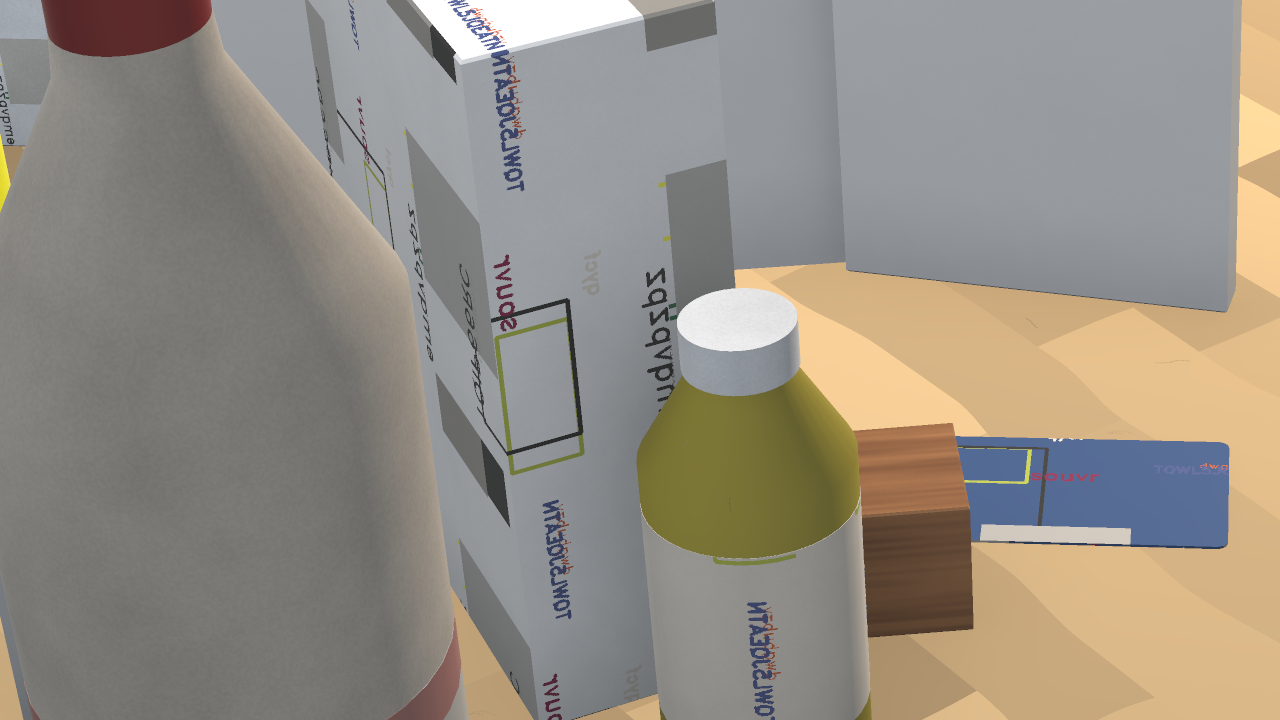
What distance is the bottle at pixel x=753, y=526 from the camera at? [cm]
Somewhere near 80.4 centimeters.
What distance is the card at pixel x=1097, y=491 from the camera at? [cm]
Somewhere near 95.5 centimeters.
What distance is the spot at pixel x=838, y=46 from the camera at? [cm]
Somewhere near 102.7 centimeters.
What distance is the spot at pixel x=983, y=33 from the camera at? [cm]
Somewhere near 100.7 centimeters.
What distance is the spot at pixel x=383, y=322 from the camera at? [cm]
Somewhere near 60.9 centimeters.
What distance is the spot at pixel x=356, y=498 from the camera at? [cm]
Somewhere near 61.1 centimeters.
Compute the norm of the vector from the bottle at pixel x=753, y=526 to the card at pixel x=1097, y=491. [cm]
I get 18.5 centimeters.
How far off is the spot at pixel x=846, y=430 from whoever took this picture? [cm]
Roughly 82.3 centimeters from the viewpoint.
